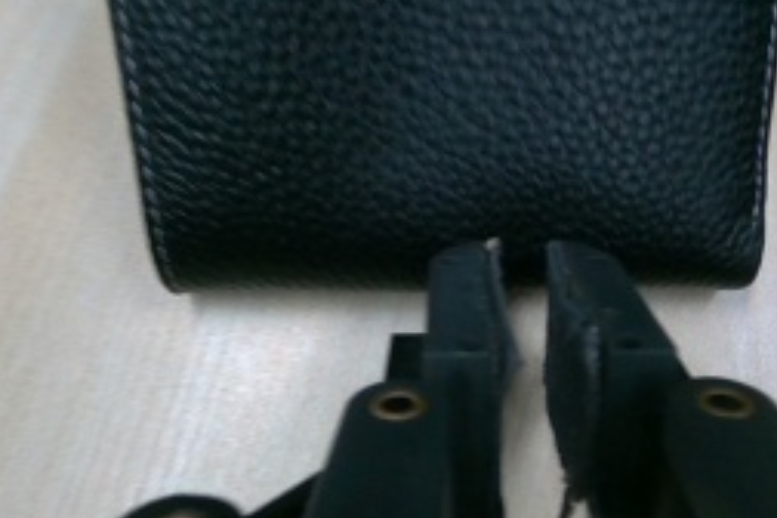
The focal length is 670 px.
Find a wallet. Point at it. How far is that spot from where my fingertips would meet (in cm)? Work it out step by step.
Where the fingertips would meet: at (522, 294), depth ≈ 11.4 cm
Wallet: at (445, 63), depth ≈ 11.3 cm
Forward = object depth - fingertip depth = 11.3 - 11.4 = -0.1 cm
Right of the fingertips ≈ -1.3 cm
Down from the fingertips ≈ -3.9 cm
Total distance = √(forward² + right² + down²) = √((-0.1)² + (-1.3)² + (-3.9)²) = 4.1 cm
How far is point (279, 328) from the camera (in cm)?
12.1
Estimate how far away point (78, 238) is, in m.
0.124
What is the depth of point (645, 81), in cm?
10.5
